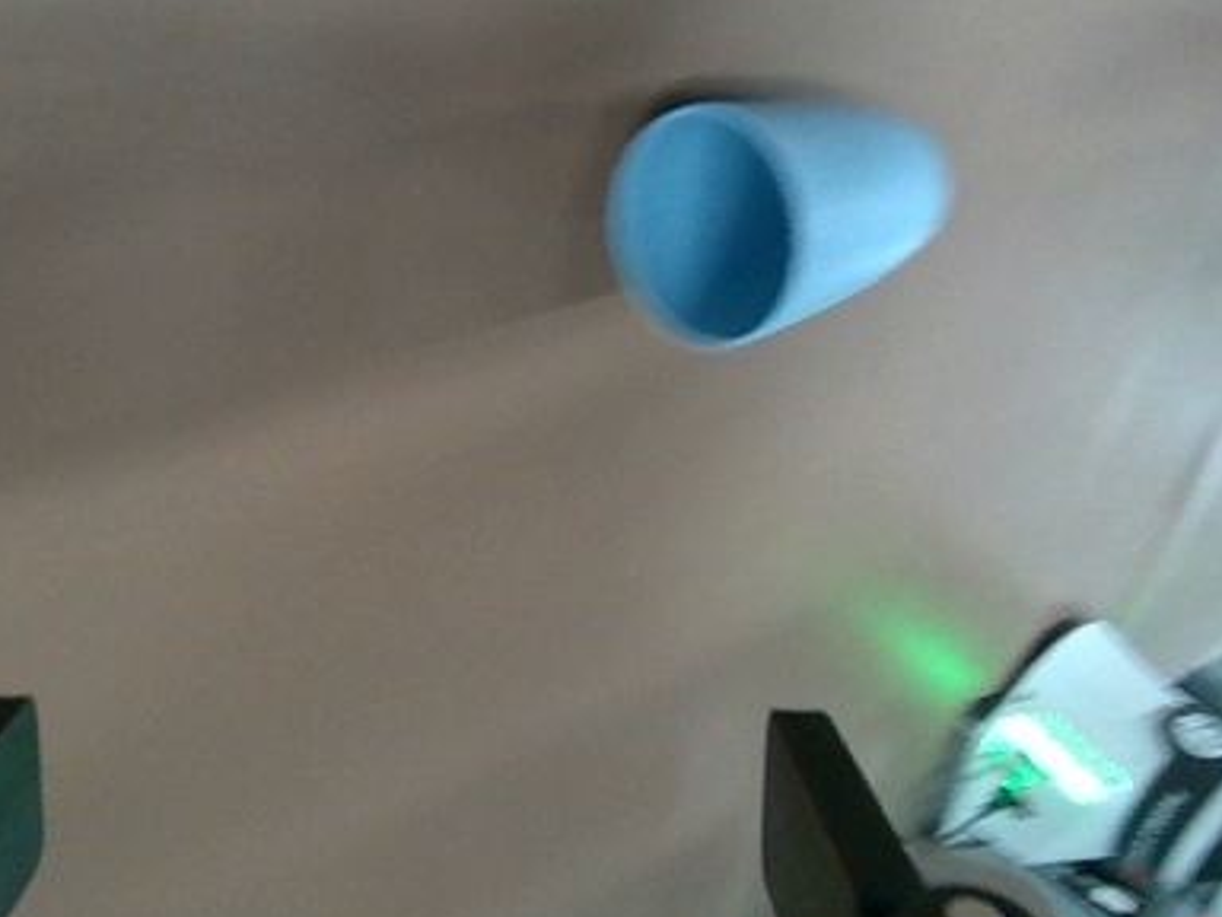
the small light-blue tapered plastic cup_width	7.2 centimeters
depth to the small light-blue tapered plastic cup	43.8 centimeters
